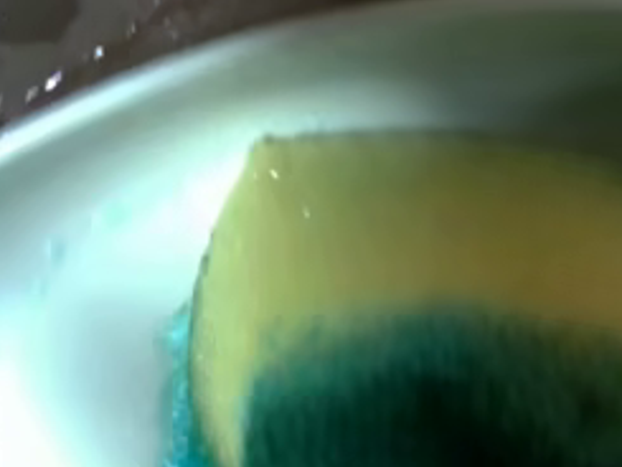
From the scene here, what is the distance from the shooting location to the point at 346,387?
89 millimetres

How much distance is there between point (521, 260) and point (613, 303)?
0.014 meters

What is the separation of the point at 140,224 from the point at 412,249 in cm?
2.7

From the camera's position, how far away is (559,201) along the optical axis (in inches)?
3.50

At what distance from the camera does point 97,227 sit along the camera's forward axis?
3.49 inches

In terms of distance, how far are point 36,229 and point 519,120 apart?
0.164 ft

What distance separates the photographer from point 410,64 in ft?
0.274

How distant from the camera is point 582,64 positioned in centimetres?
8.6

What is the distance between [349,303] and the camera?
0.087 metres

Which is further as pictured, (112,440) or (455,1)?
(112,440)

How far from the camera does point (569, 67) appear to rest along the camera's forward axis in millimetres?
86

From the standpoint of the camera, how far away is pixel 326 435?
0.090 meters

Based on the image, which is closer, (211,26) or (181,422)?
(211,26)

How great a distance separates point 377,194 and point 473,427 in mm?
27

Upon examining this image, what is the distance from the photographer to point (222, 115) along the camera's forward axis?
3.30 inches

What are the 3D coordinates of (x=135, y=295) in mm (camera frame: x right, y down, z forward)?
(-18, 7, 93)

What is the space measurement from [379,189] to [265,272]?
1.5cm

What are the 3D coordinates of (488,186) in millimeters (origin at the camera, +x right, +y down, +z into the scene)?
(19, -5, 88)

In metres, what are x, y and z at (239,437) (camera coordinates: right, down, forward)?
(-0.007, 0.023, 0.094)
